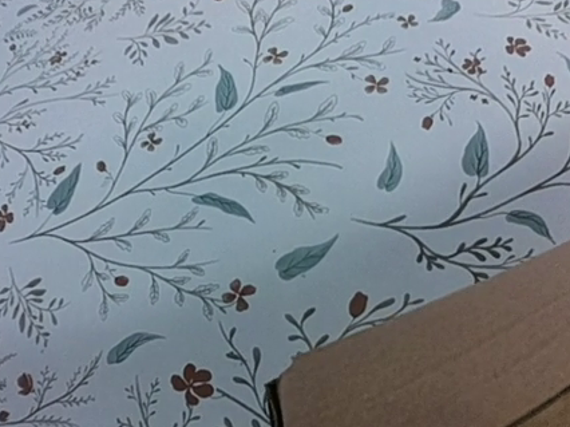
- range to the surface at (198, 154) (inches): 9.4
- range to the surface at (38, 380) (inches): 8.1
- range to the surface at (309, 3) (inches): 10.7
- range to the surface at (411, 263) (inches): 7.8
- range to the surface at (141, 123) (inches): 10.0
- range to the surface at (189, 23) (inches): 11.1
